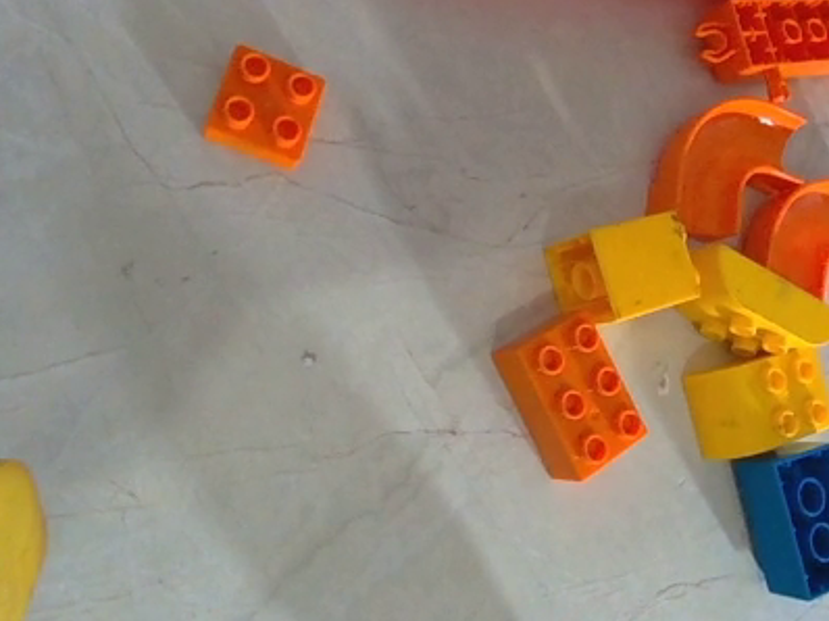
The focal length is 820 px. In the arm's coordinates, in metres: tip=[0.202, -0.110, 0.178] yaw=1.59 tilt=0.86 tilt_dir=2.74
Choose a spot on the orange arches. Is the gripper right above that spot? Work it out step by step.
Orange arches: at (719, 140)
Going straight down, the gripper lands at: (203, 479)
Offset right in the picture ≈ 0.190 m
Offset up in the picture ≈ 0.126 m
Picture right, in the arm's axes = (cos(yaw), sin(yaw)) = (cos(1.59), sin(1.59)) = (-0.019, 1.000)
Picture up, in the arm's axes = (-sin(yaw), cos(yaw)) = (-1.000, -0.019)
Move = offset right × picture right + offset up × picture up = 0.190 × (-0.019, 1.000) + 0.126 × (-1.000, -0.019) = (-0.130, 0.188) m
New position = tip + move = (0.202, -0.110) + (-0.130, 0.188) = (0.072, 0.078) m
Length of the move = √((-0.130)² + 0.188²) = 0.229 m
Lined up (within 0.02 m)? 0.229 ≥ 0.02, so no
